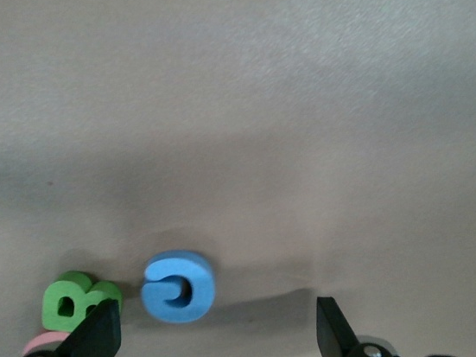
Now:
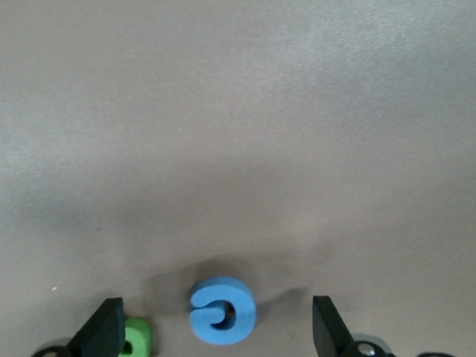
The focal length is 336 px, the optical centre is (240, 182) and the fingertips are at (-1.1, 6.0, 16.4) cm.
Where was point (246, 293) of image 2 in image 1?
[206, 270]
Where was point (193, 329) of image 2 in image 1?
[144, 304]
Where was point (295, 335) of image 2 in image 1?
[254, 319]
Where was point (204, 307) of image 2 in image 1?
[159, 281]
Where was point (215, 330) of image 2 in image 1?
[168, 307]
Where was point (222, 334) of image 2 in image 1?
[176, 312]
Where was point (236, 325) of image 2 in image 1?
[191, 303]
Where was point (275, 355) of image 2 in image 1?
[230, 339]
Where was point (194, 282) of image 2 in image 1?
[152, 253]
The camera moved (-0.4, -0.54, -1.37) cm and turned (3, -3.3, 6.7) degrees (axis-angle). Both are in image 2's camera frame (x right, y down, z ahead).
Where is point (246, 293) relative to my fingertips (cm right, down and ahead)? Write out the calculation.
Same point in image 1: (206, 270)
Lens distortion: small
With the camera's turn undone = (206, 270) rotated by (-3, 3.3, -6.7) degrees = (237, 291)
Disparity in x = 237 - 246 = -9 px, too small to triangulate
Depth ≈ 15.4 cm
Right of the camera = (x - centre x) * depth / focal length = (246 - 240) * 15.4 / 336 = 0.3 cm
Down from the camera = (y - centre y) * depth / focal length = (293 - 182) * 15.4 / 336 = 5.1 cm
Offset = (right, down, depth) - fingertips = (0.3, 5.1, 15.4) - (-1.1, 6.0, 16.4) = (1.4, -0.9, -1.0) cm
Between the fingers? yes
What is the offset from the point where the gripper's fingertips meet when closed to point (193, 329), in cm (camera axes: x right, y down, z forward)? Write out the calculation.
Same point in image 1: (144, 304)
Lens distortion: small
With the camera's turn undone = (144, 304) rotated by (-3, 3.3, -6.7) degrees = (179, 332)
Disparity in x = 179 - 193 = -14 px
Pixels from centre = 179 - 240 = -61 px
Depth = (focal length * move right - pixels from centre * move ahead) / disparity = (336 * (-0.4) - (-61) * (-1.37)) / (-14) = (-134.4 - 83.57) / (-14) = -217.97 / (-14) = 15.6 cm
Right of the camera = (x - centre x) * depth / focal length = (193 - 240) * 15.6 / 336 = -2.2 cm
Down from the camera = (y - centre y) * depth / focal length = (329 - 182) * 15.6 / 336 = 6.8 cm
Offset = (right, down, depth) - fingertips = (-2.2, 6.8, 15.6) - (-1.1, 6.0, 16.4) = (-1.1, 0.8, -0.8) cm
Between the fingers? yes
